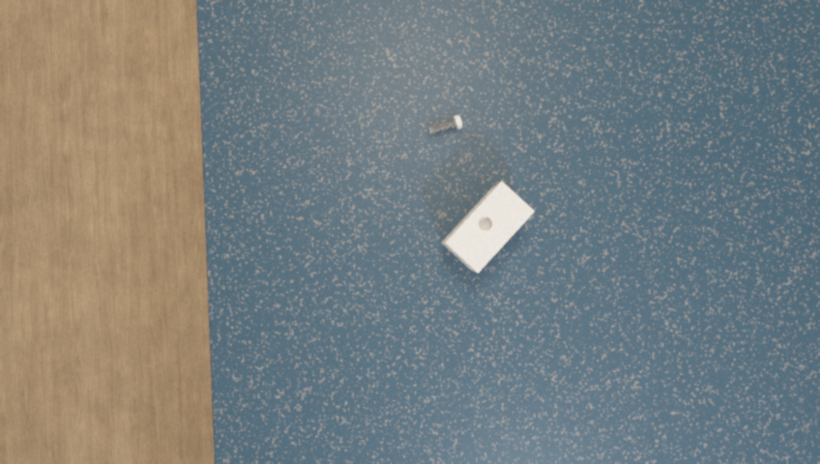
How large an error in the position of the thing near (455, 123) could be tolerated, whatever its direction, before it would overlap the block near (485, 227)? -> Around 5.7 cm
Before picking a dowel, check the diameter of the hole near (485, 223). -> Around 1.1 cm
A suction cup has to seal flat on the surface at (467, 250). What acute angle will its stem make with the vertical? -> Around 0 degrees
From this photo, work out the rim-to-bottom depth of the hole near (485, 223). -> Around 0.7 cm
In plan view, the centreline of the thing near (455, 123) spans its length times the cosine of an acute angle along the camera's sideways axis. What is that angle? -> Around 17 degrees
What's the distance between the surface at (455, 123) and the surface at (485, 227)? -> Around 9.5 cm
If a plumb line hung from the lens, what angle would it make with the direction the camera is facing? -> Around 1 degree
